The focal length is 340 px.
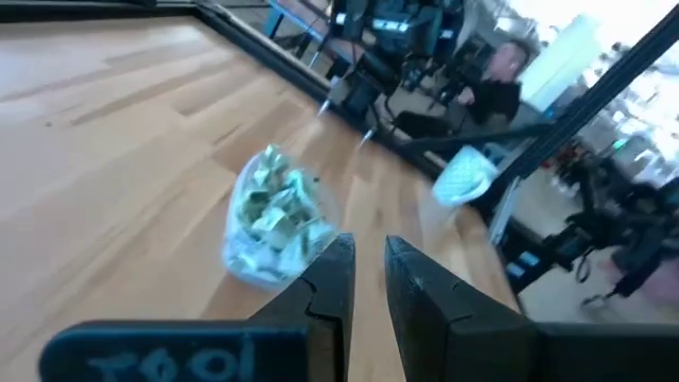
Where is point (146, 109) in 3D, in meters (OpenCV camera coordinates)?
(-0.213, -0.092, 0.372)

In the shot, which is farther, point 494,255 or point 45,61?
point 494,255

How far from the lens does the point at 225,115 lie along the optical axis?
1.511 feet

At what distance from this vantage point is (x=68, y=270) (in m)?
0.211

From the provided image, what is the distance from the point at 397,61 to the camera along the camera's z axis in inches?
25.82

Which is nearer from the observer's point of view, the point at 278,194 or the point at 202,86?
the point at 278,194

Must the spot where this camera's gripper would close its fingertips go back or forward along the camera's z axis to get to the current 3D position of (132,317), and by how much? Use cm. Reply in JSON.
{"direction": "forward", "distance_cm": 10.2}

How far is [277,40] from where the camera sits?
1.890 meters

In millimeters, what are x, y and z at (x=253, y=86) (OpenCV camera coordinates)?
(-151, -183, 582)

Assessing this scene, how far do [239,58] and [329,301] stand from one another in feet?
2.190

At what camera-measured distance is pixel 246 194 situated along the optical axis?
0.926 feet

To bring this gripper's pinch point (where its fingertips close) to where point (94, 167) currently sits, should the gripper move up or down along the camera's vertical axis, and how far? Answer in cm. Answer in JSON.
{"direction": "up", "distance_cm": 4.1}

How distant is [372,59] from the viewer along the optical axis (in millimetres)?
657

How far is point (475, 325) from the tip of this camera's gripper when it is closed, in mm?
54

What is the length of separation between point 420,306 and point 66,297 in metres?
0.222

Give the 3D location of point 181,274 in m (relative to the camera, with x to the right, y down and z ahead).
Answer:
(-0.118, 0.059, 0.253)

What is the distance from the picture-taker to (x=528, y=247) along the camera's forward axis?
2.586 ft

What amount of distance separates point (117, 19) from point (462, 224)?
655 millimetres

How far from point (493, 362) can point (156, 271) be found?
0.827 ft

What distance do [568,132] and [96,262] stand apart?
2.471ft

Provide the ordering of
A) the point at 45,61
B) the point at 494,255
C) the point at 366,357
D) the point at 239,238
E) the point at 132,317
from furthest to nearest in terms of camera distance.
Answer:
1. the point at 494,255
2. the point at 45,61
3. the point at 366,357
4. the point at 239,238
5. the point at 132,317

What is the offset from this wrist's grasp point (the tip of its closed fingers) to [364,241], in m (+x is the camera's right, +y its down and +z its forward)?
(0.017, 0.039, 0.315)

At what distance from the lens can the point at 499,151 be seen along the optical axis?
28.44 inches

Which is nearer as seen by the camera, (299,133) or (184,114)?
(184,114)

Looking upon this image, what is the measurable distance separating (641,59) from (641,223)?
361 millimetres

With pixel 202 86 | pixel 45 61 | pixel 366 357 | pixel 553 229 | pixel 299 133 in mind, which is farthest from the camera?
pixel 553 229

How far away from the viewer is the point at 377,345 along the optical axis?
0.309m
